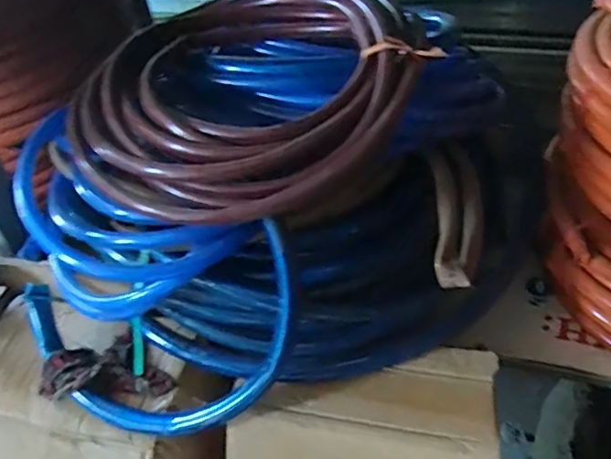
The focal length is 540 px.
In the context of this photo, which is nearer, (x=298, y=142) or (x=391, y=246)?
(x=298, y=142)

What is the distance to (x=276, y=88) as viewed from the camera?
0.810m

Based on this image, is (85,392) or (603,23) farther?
(603,23)

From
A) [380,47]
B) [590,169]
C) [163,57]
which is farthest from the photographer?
[590,169]

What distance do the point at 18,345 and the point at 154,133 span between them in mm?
453

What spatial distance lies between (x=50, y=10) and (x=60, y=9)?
0.76 inches

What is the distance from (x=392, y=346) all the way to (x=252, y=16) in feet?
1.871

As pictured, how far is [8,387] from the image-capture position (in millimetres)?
893

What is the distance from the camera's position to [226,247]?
0.688 metres

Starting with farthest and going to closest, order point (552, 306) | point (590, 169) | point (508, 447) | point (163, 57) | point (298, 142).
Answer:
point (508, 447) → point (552, 306) → point (590, 169) → point (163, 57) → point (298, 142)

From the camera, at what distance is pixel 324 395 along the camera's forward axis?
77.0 cm

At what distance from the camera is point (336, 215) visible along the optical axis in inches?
29.74

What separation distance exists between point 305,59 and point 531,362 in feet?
2.038

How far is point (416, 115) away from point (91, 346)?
26.35 inches

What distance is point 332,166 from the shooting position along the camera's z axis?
2.090ft

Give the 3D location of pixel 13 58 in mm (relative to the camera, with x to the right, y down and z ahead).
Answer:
(-522, -306, 943)

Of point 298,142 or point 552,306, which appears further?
point 552,306

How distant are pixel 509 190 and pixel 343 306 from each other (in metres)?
0.499

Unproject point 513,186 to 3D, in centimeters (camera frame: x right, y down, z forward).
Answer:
(42.8, -8.8, 110.1)

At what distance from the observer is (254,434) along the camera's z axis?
2.546ft

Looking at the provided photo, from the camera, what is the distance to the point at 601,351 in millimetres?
921

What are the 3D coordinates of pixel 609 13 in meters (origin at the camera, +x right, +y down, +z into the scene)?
(0.518, -0.368, 0.898)

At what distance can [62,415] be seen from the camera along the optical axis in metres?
0.845
